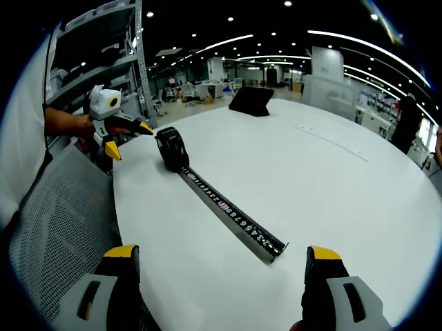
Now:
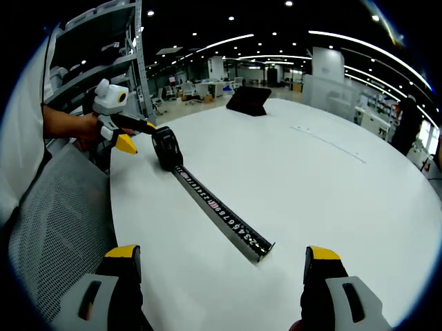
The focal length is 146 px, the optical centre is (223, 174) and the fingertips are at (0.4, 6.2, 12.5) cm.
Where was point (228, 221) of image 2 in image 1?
[240, 222]
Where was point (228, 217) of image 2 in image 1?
[240, 218]
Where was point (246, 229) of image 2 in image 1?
[259, 230]
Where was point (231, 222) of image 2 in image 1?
[243, 223]
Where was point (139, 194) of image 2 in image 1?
[143, 195]
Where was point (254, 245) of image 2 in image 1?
[267, 246]
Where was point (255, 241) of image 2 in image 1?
[268, 242]
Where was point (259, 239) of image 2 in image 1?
[272, 240]
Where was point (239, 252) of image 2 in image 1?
[251, 253]
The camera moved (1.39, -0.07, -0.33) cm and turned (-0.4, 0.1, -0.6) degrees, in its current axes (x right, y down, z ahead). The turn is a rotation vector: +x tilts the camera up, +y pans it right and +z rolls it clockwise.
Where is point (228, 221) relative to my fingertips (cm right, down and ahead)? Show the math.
Same point in image 1: (240, 222)
Lens distortion: too large to triangulate
Depth by eye ≈ 18.8 cm
Right of the camera = (x − centre x) × depth ÷ focal length = (228 − 223) × 18.8 ÷ 146 = 0.6 cm
Down from the camera = (y − centre y) × depth ÷ focal length = (221 − 174) × 18.8 ÷ 146 = 6.1 cm
From the fingertips = (right, down, depth) − fingertips = (0.6, 6.1, 18.8) − (0.4, 6.2, 12.5) = (0.2, -0.1, 6.3) cm
If I closed now, would that point be between the fingertips? no
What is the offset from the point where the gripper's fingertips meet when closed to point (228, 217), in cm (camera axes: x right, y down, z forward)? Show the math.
Same point in image 1: (240, 218)
Lens distortion: small
Without the rotation = (240, 218) rotated by (0.4, -0.1, 0.6) degrees = (239, 217)
Shift in x = 239 − 228 = 11 px
Pixels from centre = 239 − 223 = 16 px
Depth = (focal length × move right − pixels from centre × move ahead) ÷ shift = (146 × 1.39 − 16 × (-0.33)) ÷ 11 = (202.94 − (-5.28)) ÷ 11 = 208.22 ÷ 11 = 18.9 cm
Right of the camera ≈ 0.8 cm
Down from the camera ≈ 5.7 cm
From the fingertips = (right, down, depth) − fingertips = (0.8, 5.7, 18.9) − (0.4, 6.2, 12.5) = (0.4, -0.5, 6.4) cm
If I closed now, would that point be between the fingertips? no
